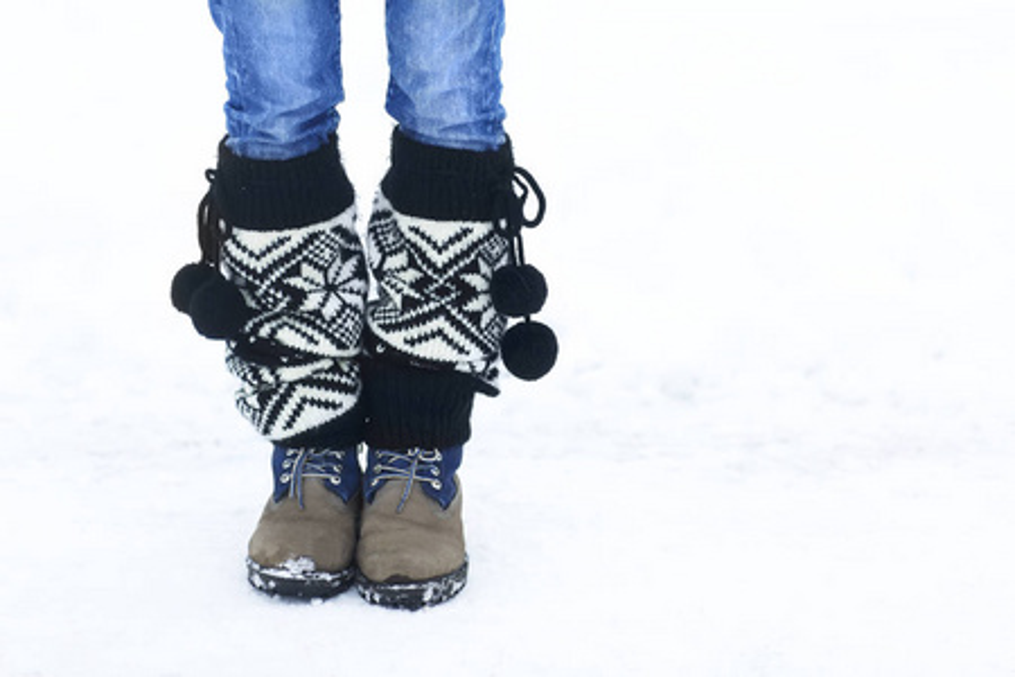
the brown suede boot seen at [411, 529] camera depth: 1.85 m
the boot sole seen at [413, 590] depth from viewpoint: 1.81 m
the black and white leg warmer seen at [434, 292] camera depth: 1.84 m
